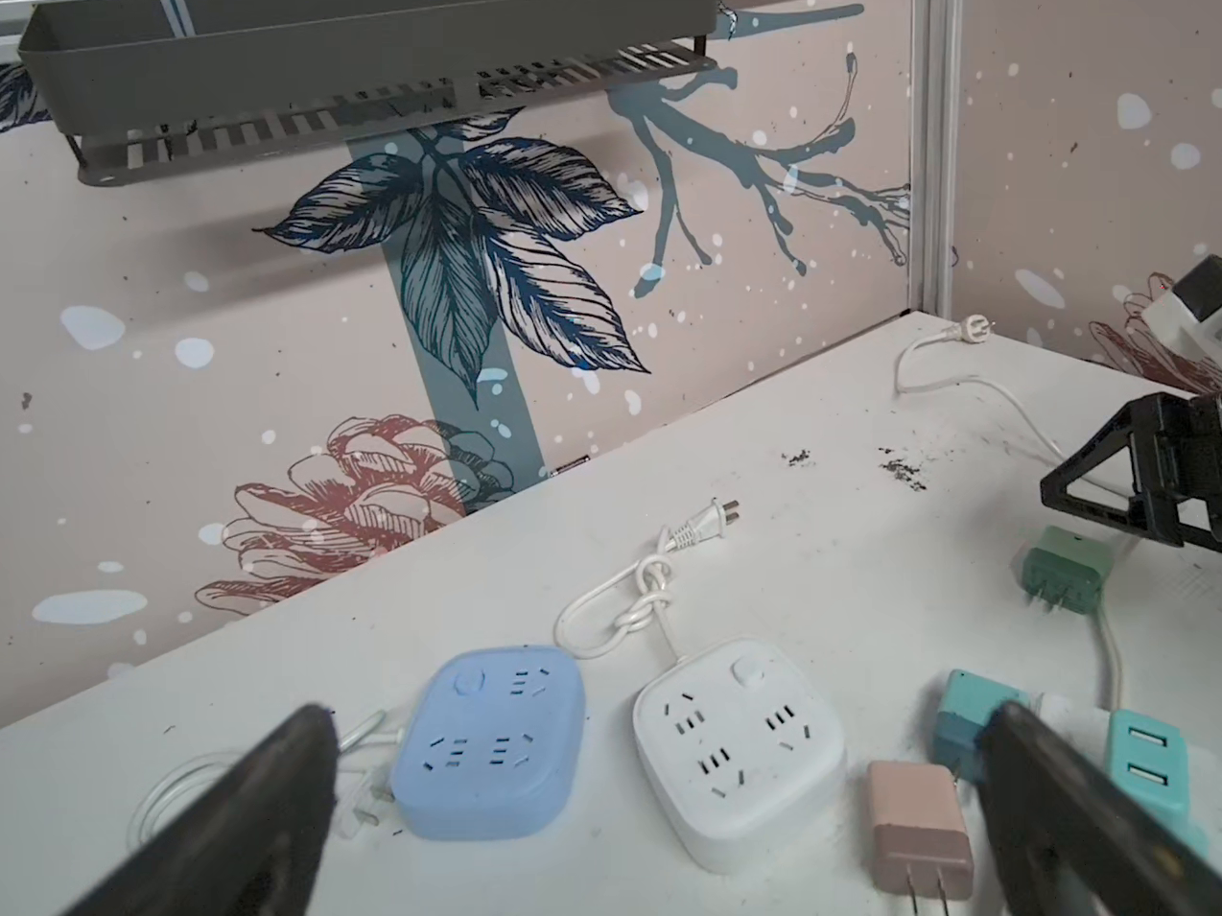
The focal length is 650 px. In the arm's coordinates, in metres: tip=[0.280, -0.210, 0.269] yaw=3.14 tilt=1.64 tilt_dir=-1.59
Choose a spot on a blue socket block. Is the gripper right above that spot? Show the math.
Blue socket block: at (481, 778)
Where the gripper would land: below the picture
Offset right in the picture ≈ -0.121 m
Offset up in the picture ≈ 0.172 m
Picture right, in the arm's axes = (cos(yaw), sin(yaw)) = (cos(3.14), sin(3.14)) = (-1.000, 0.002)
Picture up, in the arm's axes = (-sin(yaw), cos(yaw)) = (-0.002, -1.000)
Move = offset right × picture right + offset up × picture up = -0.121 × (-1.000, 0.002) + 0.172 × (-0.002, -1.000) = (0.121, -0.172) m
Target = tip + move = (0.280, -0.210) + (0.121, -0.172) = (0.401, -0.382) m
Distance to move = √(0.121² + (-0.172)²) = 0.210 m
Lined up (within 0.02 m)? 0.210 ≥ 0.02, so no
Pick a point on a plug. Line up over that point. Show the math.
Plug: at (917, 822)
Where the gripper would land: below the picture
Offset right in the picture ≈ 0.092 m
Offset up in the picture ≈ 0.129 m
Picture right, in the arm's axes = (cos(yaw), sin(yaw)) = (cos(3.14), sin(3.14)) = (-1.000, 0.002)
Picture up, in the arm's axes = (-sin(yaw), cos(yaw)) = (-0.002, -1.000)
Move = offset right × picture right + offset up × picture up = 0.092 × (-1.000, 0.002) + 0.129 × (-0.002, -1.000) = (-0.092, -0.129) m
Target = tip + move = (0.280, -0.210) + (-0.092, -0.129) = (0.188, -0.339) m
Distance to move = √((-0.092)² + (-0.129)²) = 0.158 m
Lined up to begin with (within 0.02 m)? 0.158 ≥ 0.02, so no
